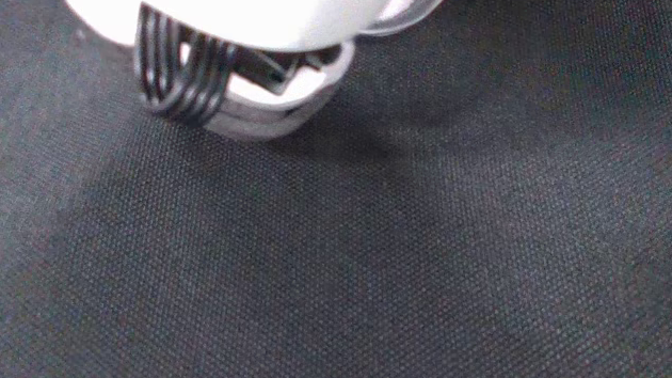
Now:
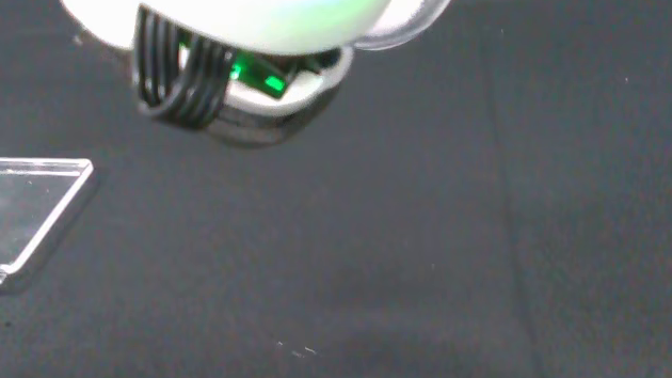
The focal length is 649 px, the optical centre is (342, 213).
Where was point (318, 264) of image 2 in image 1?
out of view
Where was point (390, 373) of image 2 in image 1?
out of view
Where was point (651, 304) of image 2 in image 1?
out of view
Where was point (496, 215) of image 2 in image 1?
out of view
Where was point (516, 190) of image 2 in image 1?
out of view
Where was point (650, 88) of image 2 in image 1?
out of view
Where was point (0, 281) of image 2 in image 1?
out of view
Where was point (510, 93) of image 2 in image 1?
out of view
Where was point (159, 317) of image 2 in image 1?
out of view
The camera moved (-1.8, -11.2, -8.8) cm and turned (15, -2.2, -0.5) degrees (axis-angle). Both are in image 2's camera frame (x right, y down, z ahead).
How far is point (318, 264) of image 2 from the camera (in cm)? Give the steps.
Match in image 1: out of view, so can't triangulate
Depth ≈ 32.9 cm
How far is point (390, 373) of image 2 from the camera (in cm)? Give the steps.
Match in image 1: out of view, so can't triangulate
Depth ≈ 27.6 cm
